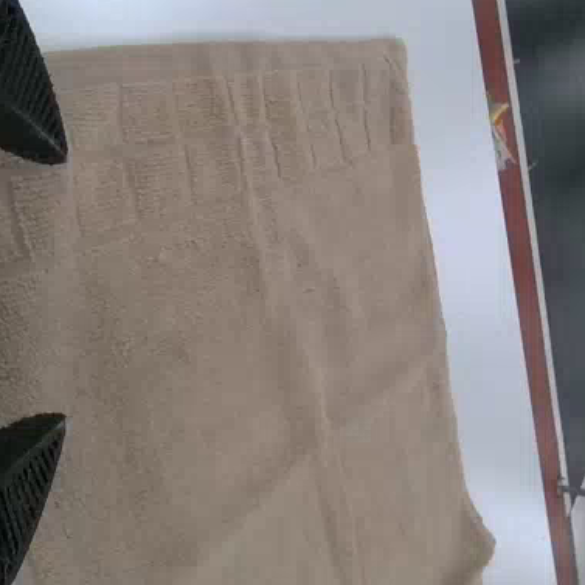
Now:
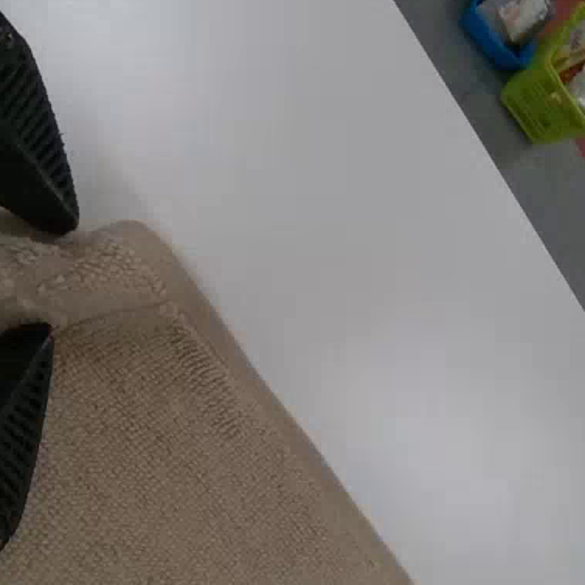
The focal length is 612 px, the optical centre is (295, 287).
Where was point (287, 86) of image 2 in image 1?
[431, 33]
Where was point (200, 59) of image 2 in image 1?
[407, 0]
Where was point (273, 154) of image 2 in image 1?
[420, 64]
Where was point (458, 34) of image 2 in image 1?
hidden
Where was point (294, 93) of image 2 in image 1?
[432, 39]
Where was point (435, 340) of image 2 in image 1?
[452, 197]
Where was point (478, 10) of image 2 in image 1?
hidden
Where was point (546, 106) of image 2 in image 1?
hidden
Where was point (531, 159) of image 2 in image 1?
hidden
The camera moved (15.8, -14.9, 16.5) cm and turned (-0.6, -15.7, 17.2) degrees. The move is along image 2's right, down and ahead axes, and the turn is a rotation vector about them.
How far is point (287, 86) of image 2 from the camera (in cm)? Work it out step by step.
Match in image 1: (431, 33)
Lens distortion: small
Without the rotation = (431, 33) rotated by (0.6, 15.7, -17.2) degrees = (527, -55)
Shift in x = 527 - 287 = 240 px
Pixels from centre = 527 - 295 = 232 px
Depth = (focal length · move right - pixels from centre · move ahead) / shift = (612 · 15.8 - 232 · 16.5) / 240 = (9669.6 - 3828) / 240 = 5841.6 / 240 = 24.3 cm
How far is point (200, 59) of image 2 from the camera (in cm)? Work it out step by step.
Match in image 1: (407, 0)
Lens distortion: small
Without the rotation = (407, 0) rotated by (0.6, 15.7, -17.2) degrees = (490, -77)
Shift in x = 490 - 200 = 290 px
Pixels from centre = 490 - 295 = 195 px
Depth = (focal length · move right - pixels from centre · move ahead) / shift = (612 · 15.8 - 195 · 16.5) / 290 = (9669.6 - 3217.5) / 290 = 6452.1 / 290 = 22.2 cm
